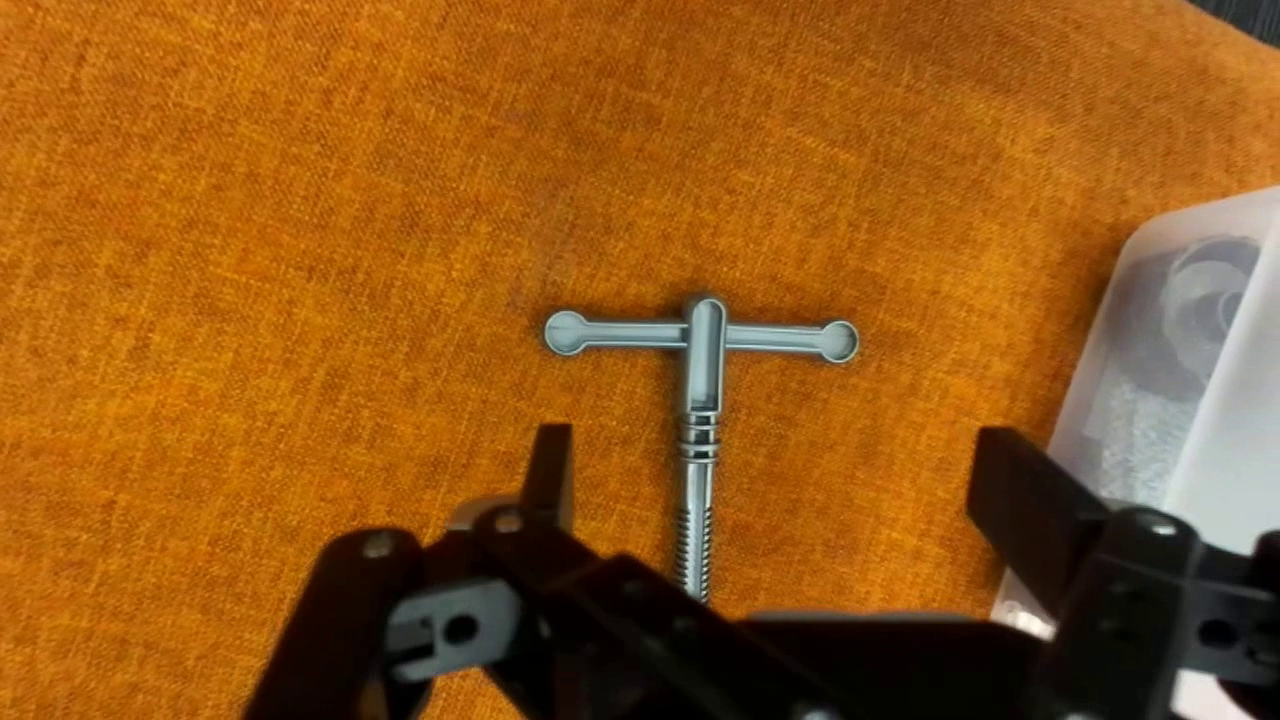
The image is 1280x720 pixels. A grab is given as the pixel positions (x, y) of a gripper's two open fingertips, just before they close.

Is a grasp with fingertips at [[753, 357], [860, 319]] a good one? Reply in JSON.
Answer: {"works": false, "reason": "finger_hits_object"}

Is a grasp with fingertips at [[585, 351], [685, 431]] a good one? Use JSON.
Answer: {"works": false, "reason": "too_narrow"}

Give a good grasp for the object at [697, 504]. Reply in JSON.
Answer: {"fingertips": [[535, 311], [731, 467]]}

